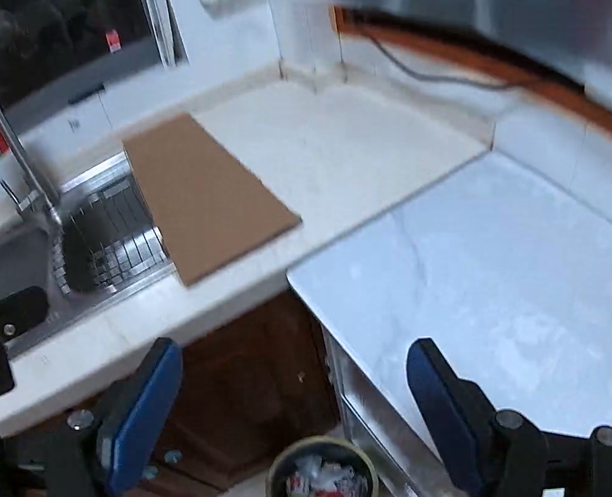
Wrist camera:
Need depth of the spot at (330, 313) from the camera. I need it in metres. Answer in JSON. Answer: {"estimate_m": 0.378}
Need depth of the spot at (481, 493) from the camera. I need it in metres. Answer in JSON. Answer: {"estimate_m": 0.063}
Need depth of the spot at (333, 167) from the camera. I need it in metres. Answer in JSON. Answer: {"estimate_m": 0.551}
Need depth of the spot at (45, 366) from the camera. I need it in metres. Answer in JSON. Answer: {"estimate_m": 0.367}
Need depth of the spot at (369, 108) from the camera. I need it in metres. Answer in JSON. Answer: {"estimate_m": 0.678}
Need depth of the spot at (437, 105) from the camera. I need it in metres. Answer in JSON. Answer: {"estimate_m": 0.597}
